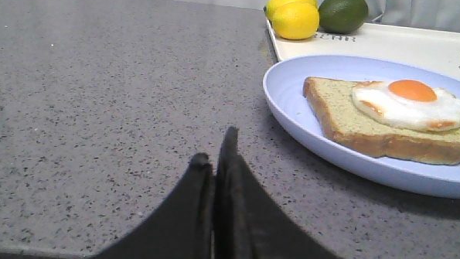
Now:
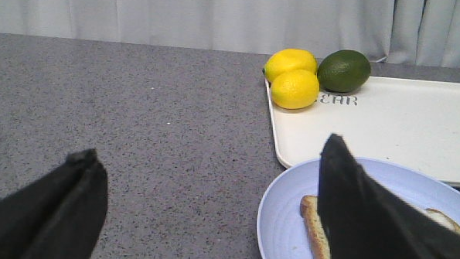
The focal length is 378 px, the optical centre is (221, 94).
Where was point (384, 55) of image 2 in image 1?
[380, 13]
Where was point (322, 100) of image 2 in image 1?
[321, 37]
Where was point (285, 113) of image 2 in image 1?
[286, 42]
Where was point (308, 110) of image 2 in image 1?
[308, 42]
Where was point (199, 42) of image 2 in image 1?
out of view
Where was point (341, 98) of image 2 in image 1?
[340, 37]
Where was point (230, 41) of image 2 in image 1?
out of view
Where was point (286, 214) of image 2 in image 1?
[290, 93]
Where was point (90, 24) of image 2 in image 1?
out of view
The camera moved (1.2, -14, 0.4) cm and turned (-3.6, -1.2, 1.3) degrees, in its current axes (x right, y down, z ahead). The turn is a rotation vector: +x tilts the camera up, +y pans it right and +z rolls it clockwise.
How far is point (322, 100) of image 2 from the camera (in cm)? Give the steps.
Match in image 1: (321, 37)
Lens distortion: small
Corrected for the turn = (321, 37) rotated by (3.6, 1.2, -1.3) degrees = (329, 10)
Parallax in y = 10 − 100 = -90 px
Pixels from centre = 10 − 94 = -84 px
Depth = (focal length × move down − pixels from centre × move ahead) ÷ parallax = (378 × (-14) − (-84) × 0.4) ÷ (-90) = (-5292 − (-33.6)) ÷ (-90) = -5258.4 ÷ (-90) = 58.4 cm
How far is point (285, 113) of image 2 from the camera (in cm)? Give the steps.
Match in image 1: (286, 42)
Lens distortion: small
Corrected for the turn = (286, 42) rotated by (3.6, 1.2, -1.3) degrees = (293, 16)
Parallax in y = 16 − 113 = -97 px
Pixels from centre = 16 − 94 = -78 px
Depth = (focal length × move down − pixels from centre × move ahead) ÷ parallax = (378 × (-14) − (-78) × 0.4) ÷ (-97) = (-5292 − (-31.2)) ÷ (-97) = -5260.8 ÷ (-97) = 54.2 cm
